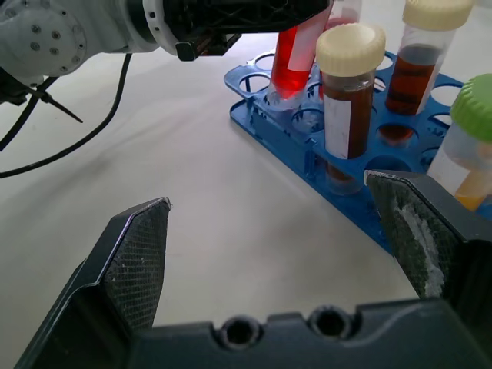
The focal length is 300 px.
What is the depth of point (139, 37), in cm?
21.3
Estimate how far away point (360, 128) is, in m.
0.18
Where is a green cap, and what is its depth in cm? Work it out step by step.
Pixel: (472, 107)
Endpoints: (471, 80), (471, 134)
Span in pixels = 134 − 80 = 54 px
Real span ≈ 2.3 cm
Depth = focal length × real span / span in pixels = 300 × 2.3 / 54 = 12.8 cm
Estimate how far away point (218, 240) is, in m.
0.22
